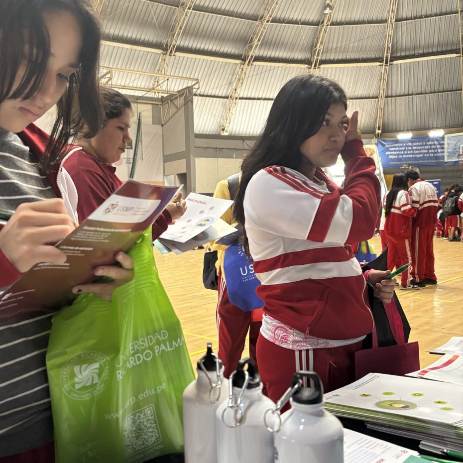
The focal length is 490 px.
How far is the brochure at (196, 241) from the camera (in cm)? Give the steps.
Endpoints: (158, 250), (235, 226)
Physical span: about 20.5 cm
Span in pixels = sqrt((235 - 158)^2 + (250 - 226)^2) = 81 px
Distance = focal length * physical span / span in pixels = 490 * 20.5 / 81 = 124.0 cm
